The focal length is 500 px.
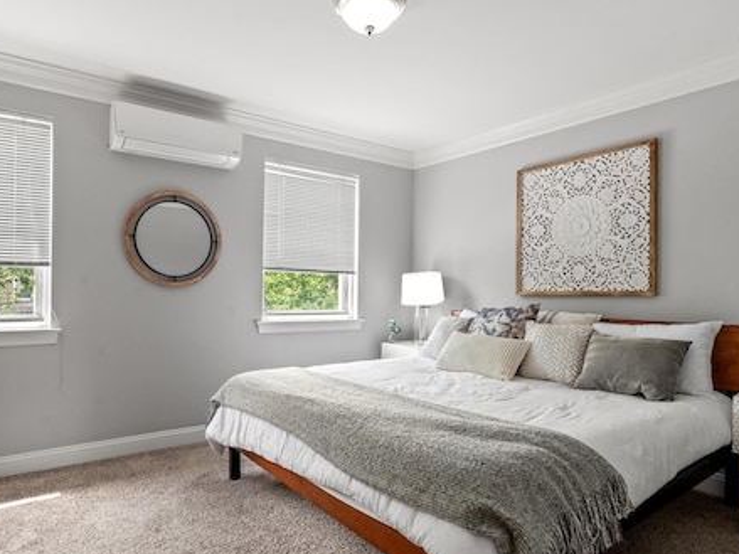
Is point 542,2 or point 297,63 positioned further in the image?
point 297,63

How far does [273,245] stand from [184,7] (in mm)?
1967

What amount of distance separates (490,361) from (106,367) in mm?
2521

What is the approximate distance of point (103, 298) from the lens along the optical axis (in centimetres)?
330

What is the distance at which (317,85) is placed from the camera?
11.2ft

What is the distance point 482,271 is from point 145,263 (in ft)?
8.77

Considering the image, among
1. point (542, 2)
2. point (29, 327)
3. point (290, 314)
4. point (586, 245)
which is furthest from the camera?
point (290, 314)

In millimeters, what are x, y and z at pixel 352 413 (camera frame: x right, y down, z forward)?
(-73, 586, 2144)

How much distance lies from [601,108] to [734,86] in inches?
30.0

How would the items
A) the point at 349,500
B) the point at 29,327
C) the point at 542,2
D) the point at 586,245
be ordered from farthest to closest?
the point at 586,245
the point at 29,327
the point at 542,2
the point at 349,500

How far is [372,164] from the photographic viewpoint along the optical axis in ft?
15.6

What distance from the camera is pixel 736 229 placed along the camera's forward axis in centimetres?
296

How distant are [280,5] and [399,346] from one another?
9.52 feet

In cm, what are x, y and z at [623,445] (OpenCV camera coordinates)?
(98, 65, 197)

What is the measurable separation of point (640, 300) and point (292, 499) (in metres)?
2.54

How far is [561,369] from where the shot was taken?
2981 mm

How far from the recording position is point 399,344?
15.1 feet

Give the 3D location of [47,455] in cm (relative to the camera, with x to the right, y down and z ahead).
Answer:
(-202, 112, 307)

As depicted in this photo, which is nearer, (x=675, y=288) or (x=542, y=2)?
(x=542, y=2)

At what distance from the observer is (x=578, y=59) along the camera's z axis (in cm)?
301

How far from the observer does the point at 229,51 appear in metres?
2.93

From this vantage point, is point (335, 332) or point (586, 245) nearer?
point (586, 245)

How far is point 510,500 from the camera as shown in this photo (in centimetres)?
149
